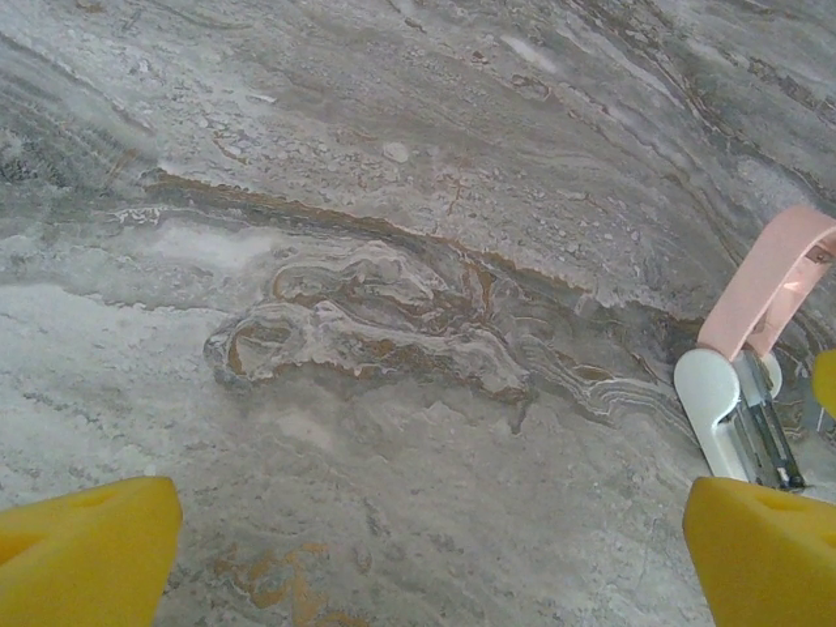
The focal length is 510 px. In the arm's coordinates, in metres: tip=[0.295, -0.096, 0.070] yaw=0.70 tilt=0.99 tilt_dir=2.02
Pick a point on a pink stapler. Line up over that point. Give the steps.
Pink stapler: pixel (726, 379)
Going straight down, the gripper lands at: (360, 536)
Offset right in the image ≈ 0.125 m
Offset up in the image ≈ 0.053 m
Image right, in the arm's axes = (cos(yaw), sin(yaw)) = (cos(0.70), sin(0.70)) = (0.765, 0.644)
Image up, in the arm's axes = (-sin(yaw), cos(yaw)) = (-0.644, 0.765)
Move = offset right * image right + offset up * image up = 0.125 * (0.765, 0.644) + 0.053 * (-0.644, 0.765) = (0.061, 0.121) m
Target = tip + move = (0.295, -0.096) + (0.061, 0.121) = (0.356, 0.025) m
Length of the move = sqrt(0.061^2 + 0.121^2) = 0.136 m
Already lined up (within 0.02 m)? 0.136 >= 0.02, so no
